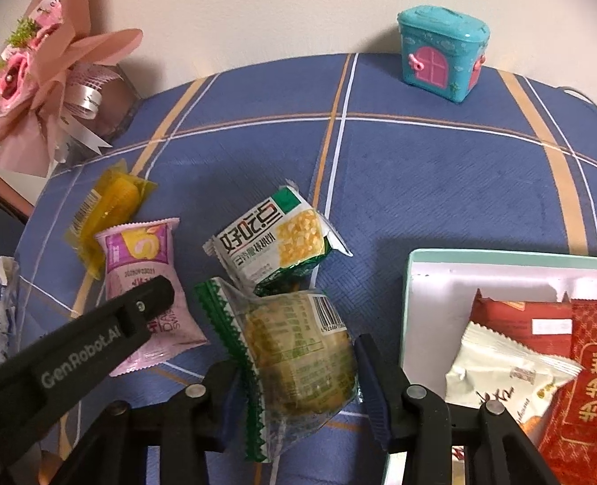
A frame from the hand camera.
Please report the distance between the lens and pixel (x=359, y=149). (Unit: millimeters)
203 mm
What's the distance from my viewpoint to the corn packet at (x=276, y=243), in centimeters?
15.6 cm
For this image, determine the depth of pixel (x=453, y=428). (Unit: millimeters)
56 mm
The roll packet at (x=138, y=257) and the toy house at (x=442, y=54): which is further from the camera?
The toy house
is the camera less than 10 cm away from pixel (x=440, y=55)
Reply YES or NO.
NO
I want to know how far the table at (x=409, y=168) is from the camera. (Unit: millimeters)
184 mm
